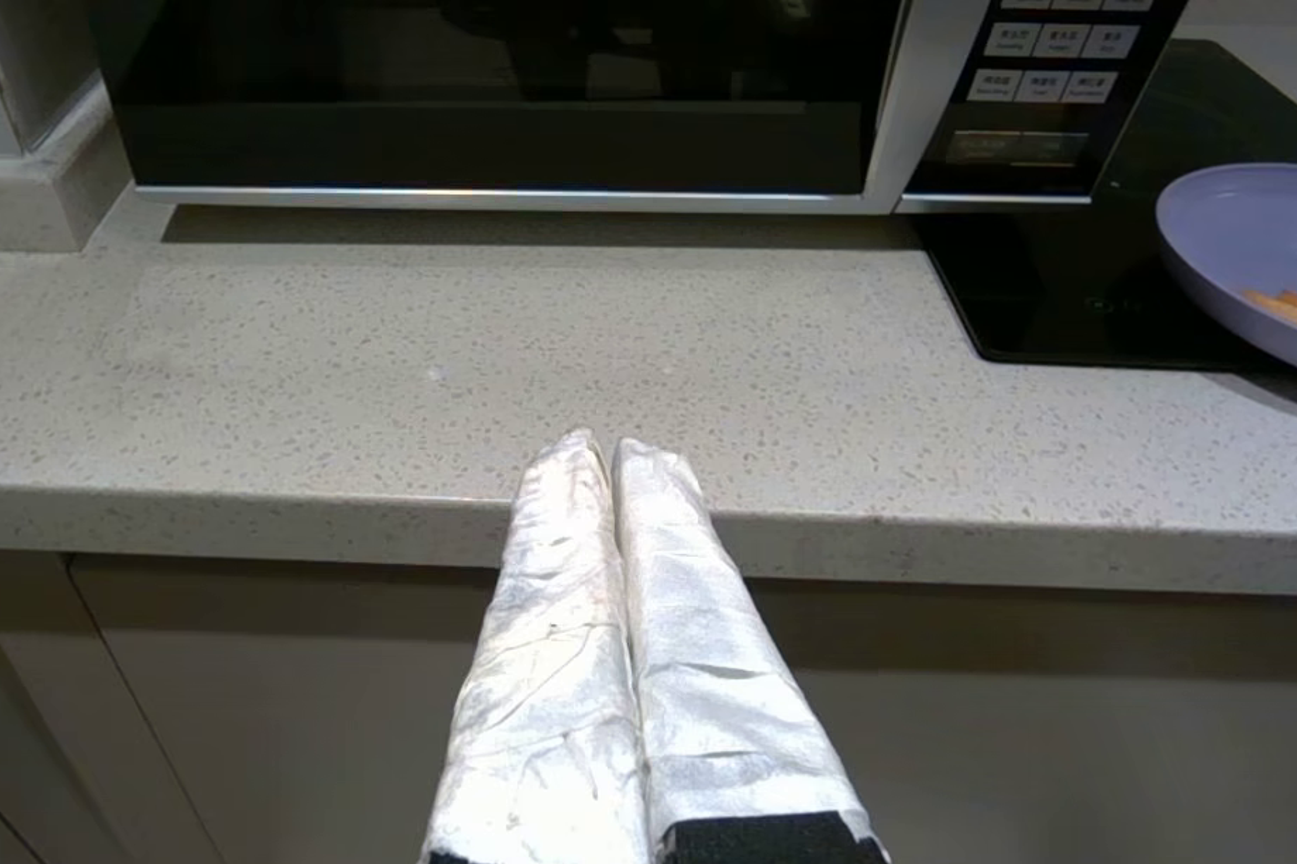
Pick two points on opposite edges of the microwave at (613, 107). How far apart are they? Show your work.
True size ≈ 47.7 cm
Edge pixels: (113, 107), (1134, 107)
Size in pixels = 1134 - 113 = 1021 px
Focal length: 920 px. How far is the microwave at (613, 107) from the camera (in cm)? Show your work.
Depth = focal length · true size / size in pixels = 920 · 47.7 / 1021 = 43.0 cm
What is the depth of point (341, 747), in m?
0.51
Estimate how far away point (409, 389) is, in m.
0.40
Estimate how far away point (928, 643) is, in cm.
42.0
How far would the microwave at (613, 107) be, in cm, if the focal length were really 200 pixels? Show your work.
Depth = focal length · true size / size in pixels = 200 · 47.7 / 1021 = 9.3 cm
